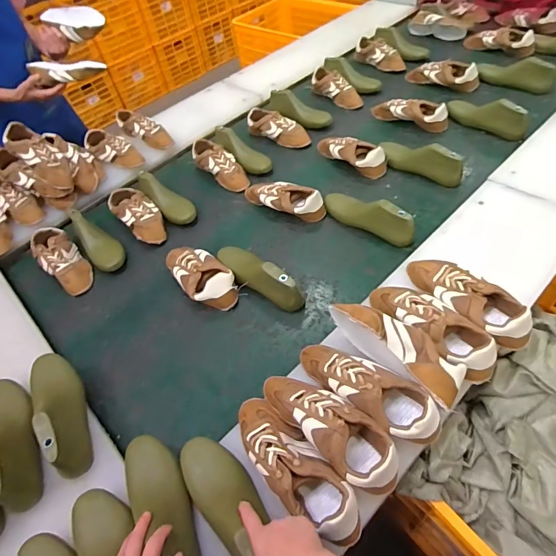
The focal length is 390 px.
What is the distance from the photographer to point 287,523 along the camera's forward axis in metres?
0.46

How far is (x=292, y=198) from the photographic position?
102.1cm

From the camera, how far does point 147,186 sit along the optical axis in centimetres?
112.6

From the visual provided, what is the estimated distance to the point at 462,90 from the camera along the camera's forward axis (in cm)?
132.1

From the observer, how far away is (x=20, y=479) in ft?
2.05

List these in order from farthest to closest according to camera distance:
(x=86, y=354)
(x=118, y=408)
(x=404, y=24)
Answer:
(x=404, y=24) → (x=86, y=354) → (x=118, y=408)

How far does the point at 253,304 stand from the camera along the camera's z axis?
881 millimetres

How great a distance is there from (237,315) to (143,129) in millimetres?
772

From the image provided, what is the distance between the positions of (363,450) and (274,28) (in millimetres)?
2326

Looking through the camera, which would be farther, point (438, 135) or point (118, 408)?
point (438, 135)

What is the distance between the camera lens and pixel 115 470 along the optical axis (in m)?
0.67

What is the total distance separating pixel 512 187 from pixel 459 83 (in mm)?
576

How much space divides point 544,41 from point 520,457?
1.49 m

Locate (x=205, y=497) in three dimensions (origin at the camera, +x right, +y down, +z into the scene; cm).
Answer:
(-10.9, 32.9, 58.2)

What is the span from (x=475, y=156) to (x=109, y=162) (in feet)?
3.53

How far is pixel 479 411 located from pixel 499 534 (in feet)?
0.66

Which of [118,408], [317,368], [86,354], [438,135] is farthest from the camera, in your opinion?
[438,135]

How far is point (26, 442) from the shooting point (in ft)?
2.15

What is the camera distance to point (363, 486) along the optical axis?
0.53 metres

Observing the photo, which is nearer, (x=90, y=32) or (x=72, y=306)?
(x=72, y=306)

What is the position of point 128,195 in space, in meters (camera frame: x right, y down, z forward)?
(-0.422, -0.235, 1.101)

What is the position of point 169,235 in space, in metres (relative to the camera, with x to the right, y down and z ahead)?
(-0.295, -0.116, 1.062)

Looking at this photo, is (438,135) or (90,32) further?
(90,32)
